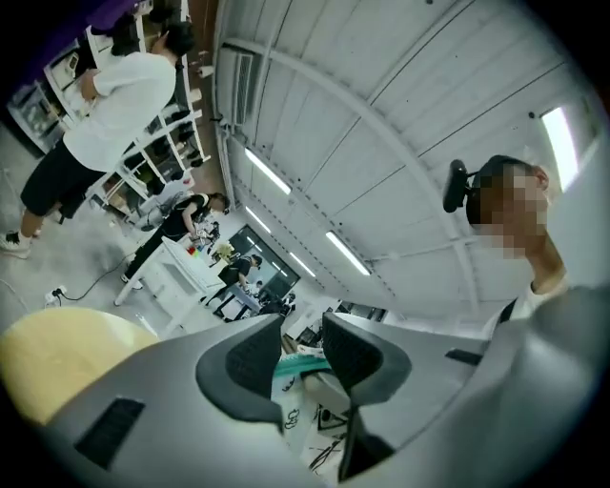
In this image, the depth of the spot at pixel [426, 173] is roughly 109 cm.
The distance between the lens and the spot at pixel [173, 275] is 100 cm.
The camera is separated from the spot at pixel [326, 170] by 209 cm.
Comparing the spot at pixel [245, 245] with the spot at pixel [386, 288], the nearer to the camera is the spot at pixel [386, 288].
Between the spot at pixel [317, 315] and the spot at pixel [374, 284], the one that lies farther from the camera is the spot at pixel [317, 315].
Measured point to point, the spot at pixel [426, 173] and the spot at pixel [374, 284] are 277 cm apart.
